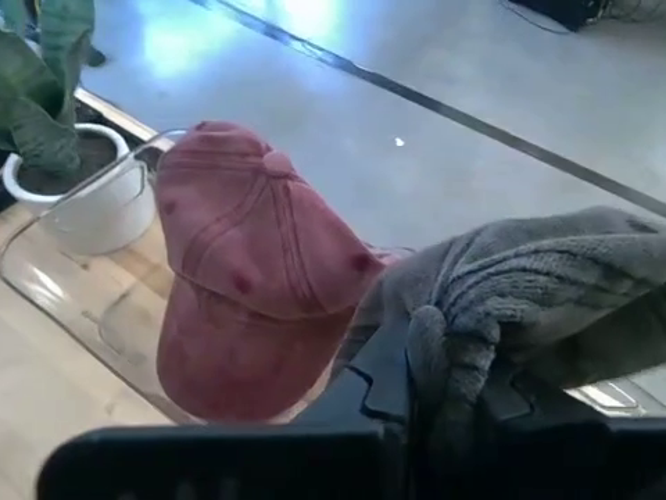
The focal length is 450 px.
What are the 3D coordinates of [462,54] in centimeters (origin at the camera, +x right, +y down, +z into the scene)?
(62.1, -93.1, 208.7)

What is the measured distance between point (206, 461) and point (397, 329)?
0.060 metres

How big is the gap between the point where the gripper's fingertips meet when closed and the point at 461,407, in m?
0.039

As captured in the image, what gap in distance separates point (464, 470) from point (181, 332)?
298 millimetres

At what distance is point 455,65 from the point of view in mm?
2039

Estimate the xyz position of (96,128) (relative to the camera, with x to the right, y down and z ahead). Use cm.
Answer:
(-20.9, -10.8, 42.4)

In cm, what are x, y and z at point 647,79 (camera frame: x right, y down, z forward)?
(147.4, -80.0, 195.1)

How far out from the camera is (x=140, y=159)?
0.436 meters

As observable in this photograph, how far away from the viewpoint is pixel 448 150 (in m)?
1.729

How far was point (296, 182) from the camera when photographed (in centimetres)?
25.7

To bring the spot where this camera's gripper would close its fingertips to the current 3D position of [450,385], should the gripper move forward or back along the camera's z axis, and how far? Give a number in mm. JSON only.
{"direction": "back", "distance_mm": 34}

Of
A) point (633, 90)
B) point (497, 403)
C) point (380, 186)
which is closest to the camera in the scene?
point (497, 403)

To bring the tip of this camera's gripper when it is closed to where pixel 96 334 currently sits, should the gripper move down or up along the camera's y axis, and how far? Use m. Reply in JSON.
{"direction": "down", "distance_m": 0.051}

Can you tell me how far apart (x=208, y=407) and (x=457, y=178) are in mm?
1470

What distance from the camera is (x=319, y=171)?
5.541 feet

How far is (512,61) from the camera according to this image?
2.051m

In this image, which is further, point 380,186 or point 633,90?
point 633,90

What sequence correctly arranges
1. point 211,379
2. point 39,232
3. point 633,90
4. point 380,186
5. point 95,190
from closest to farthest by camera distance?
point 211,379, point 95,190, point 39,232, point 380,186, point 633,90

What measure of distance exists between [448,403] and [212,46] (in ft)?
7.815

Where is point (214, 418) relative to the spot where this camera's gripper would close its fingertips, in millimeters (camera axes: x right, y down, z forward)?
(-109, 106, 237)

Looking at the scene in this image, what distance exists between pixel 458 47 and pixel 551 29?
54.3cm

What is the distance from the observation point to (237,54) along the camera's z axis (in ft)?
6.961

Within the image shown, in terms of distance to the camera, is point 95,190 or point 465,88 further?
point 465,88

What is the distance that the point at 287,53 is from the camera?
6.960 ft

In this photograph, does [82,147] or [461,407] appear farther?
[82,147]

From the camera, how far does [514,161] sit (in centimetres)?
168.3

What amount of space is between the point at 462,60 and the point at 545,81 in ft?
1.296
